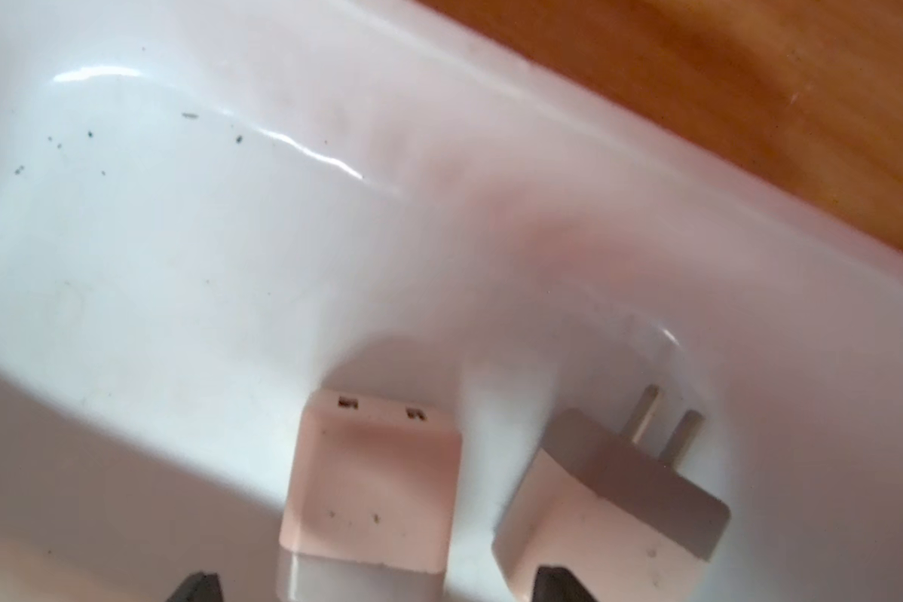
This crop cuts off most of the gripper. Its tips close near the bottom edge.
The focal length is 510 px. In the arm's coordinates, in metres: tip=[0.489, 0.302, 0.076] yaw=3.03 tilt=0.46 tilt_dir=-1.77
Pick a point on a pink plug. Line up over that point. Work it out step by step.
Pink plug: pixel (367, 519)
Going straight down, the gripper lands at: (375, 537)
Gap right in the image ≈ -0.001 m
Gap up in the image ≈ 0.004 m
Image right, in the arm's axes = (cos(yaw), sin(yaw)) = (cos(3.03), sin(3.03)) = (-0.994, 0.111)
Image up, in the arm's axes = (-sin(yaw), cos(yaw)) = (-0.111, -0.994)
Move = gap right · image right + gap up · image up = -0.001 · (-0.994, 0.111) + 0.004 · (-0.111, -0.994) = (0.001, -0.004) m
New position = tip + move = (0.489, 0.302) + (0.001, -0.004) = (0.490, 0.298) m
Distance to move = √(0.001² + (-0.004)²) = 0.004 m
Lined up before moving (within 0.02 m)? 0.004 < 0.02, so yes
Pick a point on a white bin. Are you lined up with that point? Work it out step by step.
White bin: pixel (62, 103)
Going straight down, the gripper lands at: (375, 537)
Gap right in the image ≈ -0.084 m
Gap up in the image ≈ 0.102 m
Image right, in the arm's axes = (cos(yaw), sin(yaw)) = (cos(3.03), sin(3.03)) = (-0.994, 0.111)
Image up, in the arm's axes = (-sin(yaw), cos(yaw)) = (-0.111, -0.994)
Move = gap right · image right + gap up · image up = -0.084 · (-0.994, 0.111) + 0.102 · (-0.111, -0.994) = (0.072, -0.111) m
New position = tip + move = (0.489, 0.302) + (0.072, -0.111) = (0.561, 0.191) m
Distance to move = √(0.072² + (-0.111)²) = 0.132 m
Lined up (within 0.02 m)? 0.132 ≥ 0.02, so no
